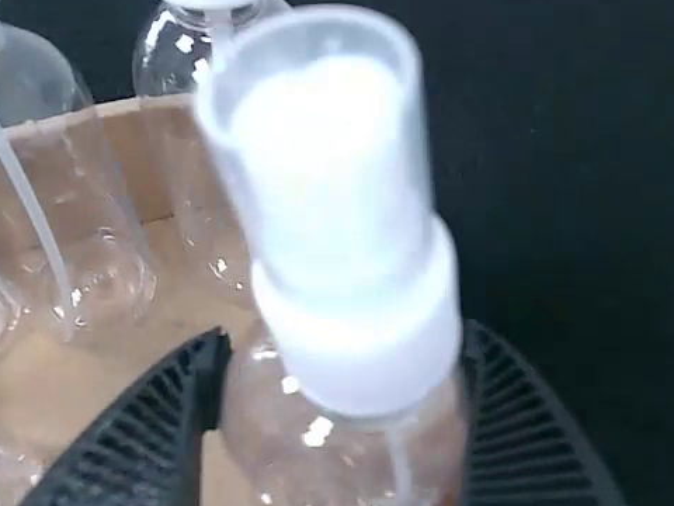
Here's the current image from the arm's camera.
> I want to know how far the box floor near column 90, row 359 is from the camera.
Depth: 19.4 cm.
> From the camera's viewpoint, is point column 204, row 315 closer in than point column 521, row 435?
No.
> Work out how far point column 503, row 99 is from the camera's viewpoint.
Maybe 25.5 cm.
> How far away does point column 172, row 461 sit from the point where this was shot?
That's 9.5 cm.
> distance from camera to point column 510, row 186?
I'd estimate 23.4 cm.
